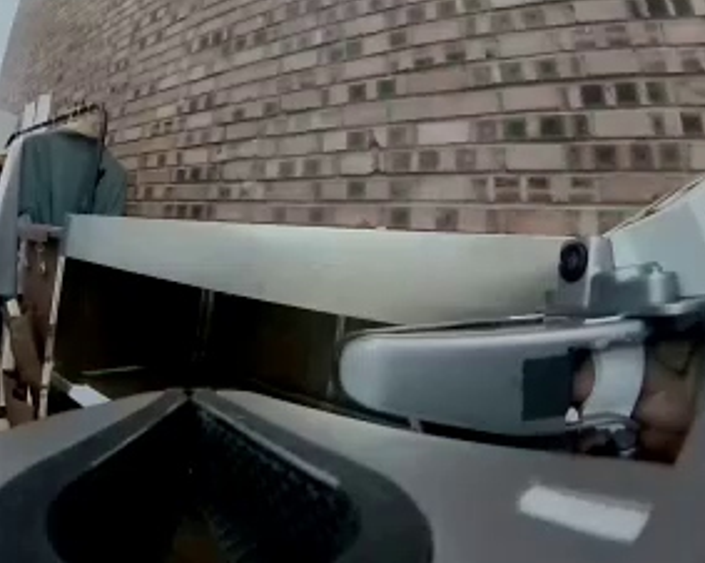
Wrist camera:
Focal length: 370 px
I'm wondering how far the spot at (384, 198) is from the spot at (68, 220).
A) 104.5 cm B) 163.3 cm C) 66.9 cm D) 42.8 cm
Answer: C) 66.9 cm
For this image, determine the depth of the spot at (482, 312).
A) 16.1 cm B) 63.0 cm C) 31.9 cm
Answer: C) 31.9 cm
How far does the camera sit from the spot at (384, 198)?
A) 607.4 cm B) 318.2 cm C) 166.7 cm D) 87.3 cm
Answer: D) 87.3 cm
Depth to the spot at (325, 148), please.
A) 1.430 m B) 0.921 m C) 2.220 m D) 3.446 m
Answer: B) 0.921 m
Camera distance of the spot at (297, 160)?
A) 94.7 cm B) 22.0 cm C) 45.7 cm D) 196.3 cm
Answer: A) 94.7 cm
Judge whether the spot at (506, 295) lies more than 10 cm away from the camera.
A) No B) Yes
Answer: B) Yes
